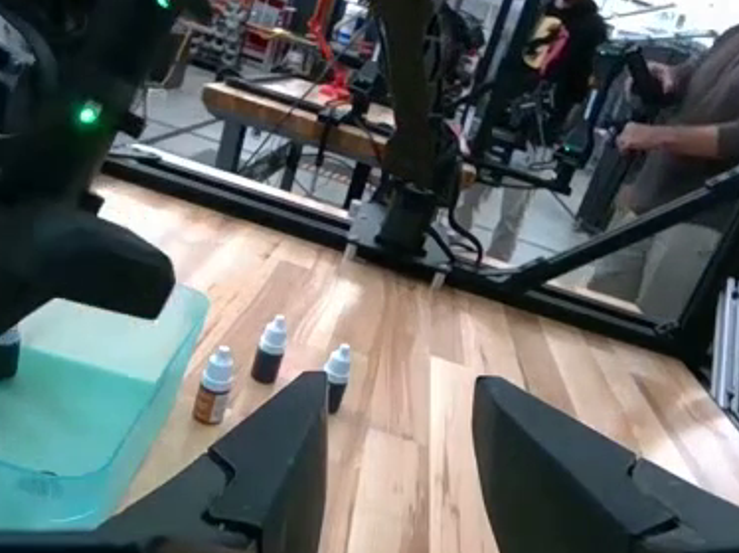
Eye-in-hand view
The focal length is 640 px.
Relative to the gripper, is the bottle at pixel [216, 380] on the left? yes
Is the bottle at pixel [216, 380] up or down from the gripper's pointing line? down
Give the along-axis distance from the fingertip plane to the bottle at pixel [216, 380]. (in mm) 237 mm
